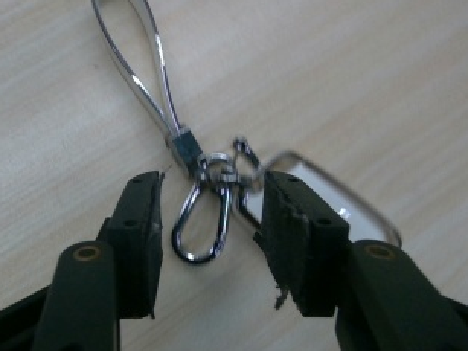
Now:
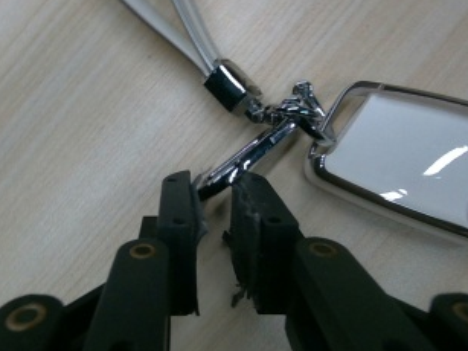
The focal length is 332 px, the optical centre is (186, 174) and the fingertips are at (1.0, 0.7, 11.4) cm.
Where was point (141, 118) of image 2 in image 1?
[72, 114]
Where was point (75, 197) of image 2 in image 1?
out of view
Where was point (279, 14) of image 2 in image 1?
[211, 68]
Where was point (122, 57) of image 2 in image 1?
[73, 58]
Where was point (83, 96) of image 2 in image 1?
[26, 80]
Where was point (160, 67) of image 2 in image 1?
[102, 78]
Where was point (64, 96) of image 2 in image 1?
[9, 74]
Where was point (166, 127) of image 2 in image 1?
[92, 129]
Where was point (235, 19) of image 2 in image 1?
[175, 59]
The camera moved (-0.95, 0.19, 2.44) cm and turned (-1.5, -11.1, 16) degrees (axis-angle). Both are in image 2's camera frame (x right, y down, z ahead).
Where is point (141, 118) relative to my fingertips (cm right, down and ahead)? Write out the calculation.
Match in image 1: (72, 114)
Lens distortion: small
Corrected for the turn = (72, 114) rotated by (1.5, 11.1, -16) degrees = (127, 132)
Disparity in x = 127 - 141 = -14 px
Pixels from centre = 127 - 186 = -59 px
Depth = (focal length · move right - pixels from centre · move ahead) / disparity = (332 · (-0.95) - (-59) · 2.44) / (-14) = (-315.4 - (-143.96)) / (-14) = -171.44 / (-14) = 12.2 cm
Right of the camera = (x - centre x) · depth / focal length = (141 - 186) · 12.2 / 332 = -1.7 cm
Down from the camera = (y - centre y) · depth / focal length = (118 - 174) · 12.2 / 332 = -2.1 cm
Offset = (right, down, depth) - fingertips = (-1.7, -2.1, 12.2) - (1.0, 0.7, 11.4) = (-2.7, -2.8, 0.8) cm
Would the fingertips close on that exact spot? no
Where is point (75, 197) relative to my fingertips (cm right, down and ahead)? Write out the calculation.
Match in image 1: out of view, so can't triangulate
Depth ≈ 11.9 cm
Right of the camera = (x - centre x) · depth / focal length = (75 - 186) · 11.9 / 332 = -4.0 cm
Down from the camera = (y - centre y) · depth / focal length = (197 - 174) · 11.9 / 332 = 0.8 cm
Offset = (right, down, depth) - fingertips = (-4.0, 0.8, 11.9) - (1.0, 0.7, 11.4) = (-5.0, 0.1, 0.5) cm
Would the fingertips close on that exact spot? maybe
